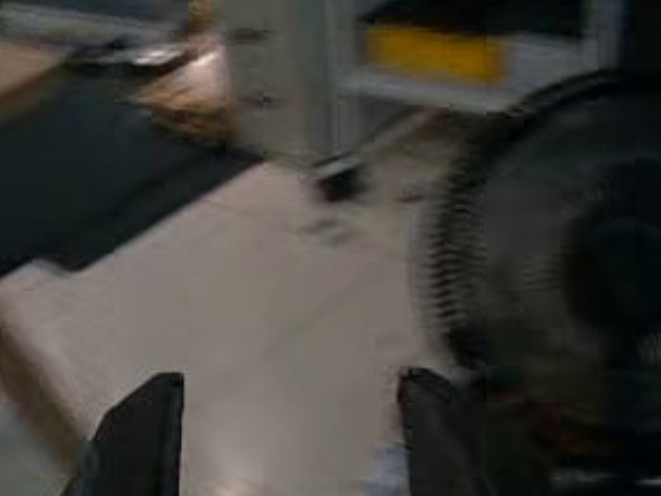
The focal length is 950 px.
> Depth reading at the surface at 487,289 (cm)? Digits only.
81.7
> does the surface at 643,334 exceed 36 cm in distance from the camera
Answer yes or no.
Yes
> Find the depth of the surface at 54,420. In cm, please. Digits only.
83.0
> In this image, which is closer: the surface at 571,294 or the surface at 415,404?
surface at 415,404
> Which is nearer to the camera, would you say: the surface at 480,299 or the surface at 119,443?
surface at 119,443
